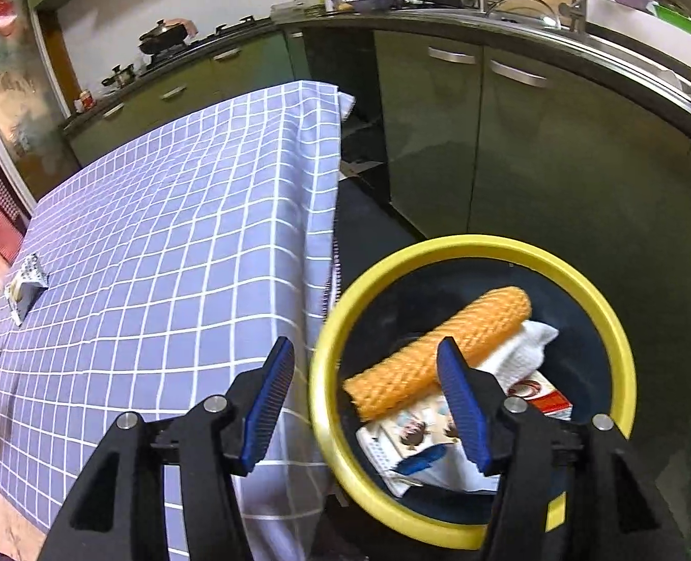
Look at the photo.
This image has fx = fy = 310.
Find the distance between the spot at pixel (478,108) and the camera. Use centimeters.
52.8 cm.
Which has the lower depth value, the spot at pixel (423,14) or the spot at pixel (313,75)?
The spot at pixel (423,14).
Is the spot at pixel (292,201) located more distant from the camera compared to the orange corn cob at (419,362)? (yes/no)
Yes.
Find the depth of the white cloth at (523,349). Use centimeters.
20.6 cm.
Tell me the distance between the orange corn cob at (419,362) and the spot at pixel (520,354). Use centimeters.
8.9 cm.
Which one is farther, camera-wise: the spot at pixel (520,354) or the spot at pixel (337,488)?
The spot at pixel (520,354).
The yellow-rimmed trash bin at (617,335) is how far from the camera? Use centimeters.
16.5 cm.
